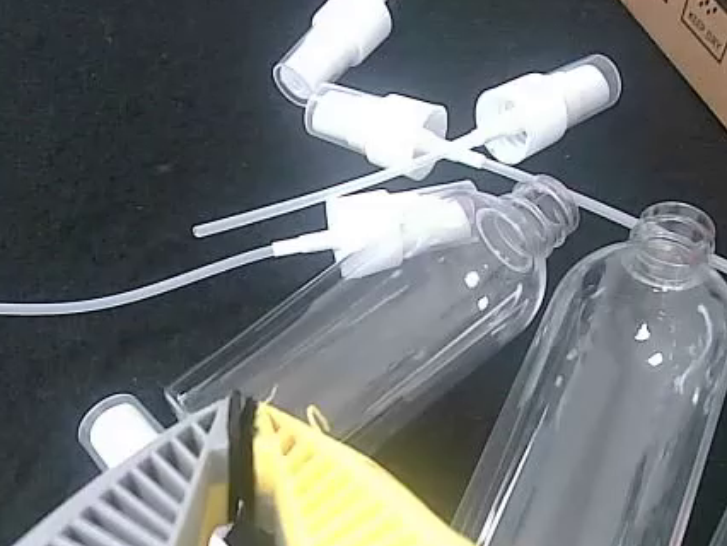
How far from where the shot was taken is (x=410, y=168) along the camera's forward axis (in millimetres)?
239

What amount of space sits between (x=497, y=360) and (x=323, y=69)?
0.388 ft

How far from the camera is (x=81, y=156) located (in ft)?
0.89

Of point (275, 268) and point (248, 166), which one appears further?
point (248, 166)

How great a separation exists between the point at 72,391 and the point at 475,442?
0.11 m

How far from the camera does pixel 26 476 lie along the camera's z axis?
20.0cm

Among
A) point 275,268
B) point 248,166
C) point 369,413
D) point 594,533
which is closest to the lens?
point 594,533

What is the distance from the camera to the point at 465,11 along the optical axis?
0.30 metres

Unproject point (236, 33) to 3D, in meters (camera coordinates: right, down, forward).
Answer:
(-0.049, -0.093, 0.303)

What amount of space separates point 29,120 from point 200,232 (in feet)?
0.30

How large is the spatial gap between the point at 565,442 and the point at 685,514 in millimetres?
30

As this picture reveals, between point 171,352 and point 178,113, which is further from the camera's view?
point 178,113

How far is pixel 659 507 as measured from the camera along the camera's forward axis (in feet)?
0.59

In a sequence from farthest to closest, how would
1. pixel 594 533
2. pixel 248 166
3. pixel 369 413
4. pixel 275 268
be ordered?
pixel 248 166, pixel 275 268, pixel 369 413, pixel 594 533

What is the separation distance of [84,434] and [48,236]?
0.08 m

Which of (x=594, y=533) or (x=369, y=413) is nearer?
(x=594, y=533)

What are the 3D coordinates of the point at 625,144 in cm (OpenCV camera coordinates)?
(8.2, -4.0, 25.3)

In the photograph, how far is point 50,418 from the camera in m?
0.21

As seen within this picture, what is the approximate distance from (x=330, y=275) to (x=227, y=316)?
0.106 ft

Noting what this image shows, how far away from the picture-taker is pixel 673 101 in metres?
0.26

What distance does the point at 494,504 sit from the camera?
182 mm

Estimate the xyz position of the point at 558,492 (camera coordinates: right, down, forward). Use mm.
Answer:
(45, 50, 180)

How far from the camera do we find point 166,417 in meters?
0.21
